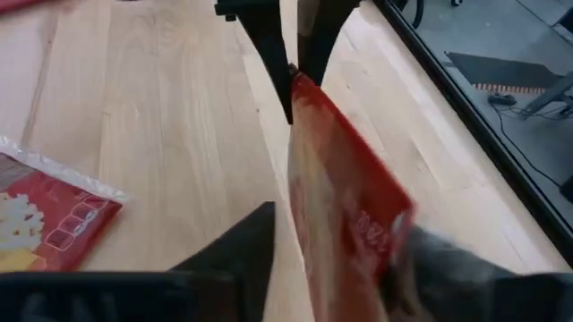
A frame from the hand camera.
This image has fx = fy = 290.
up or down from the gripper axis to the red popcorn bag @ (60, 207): down
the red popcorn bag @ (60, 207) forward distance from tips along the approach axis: 0.068 m
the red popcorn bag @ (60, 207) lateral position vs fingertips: left: 0.159 m
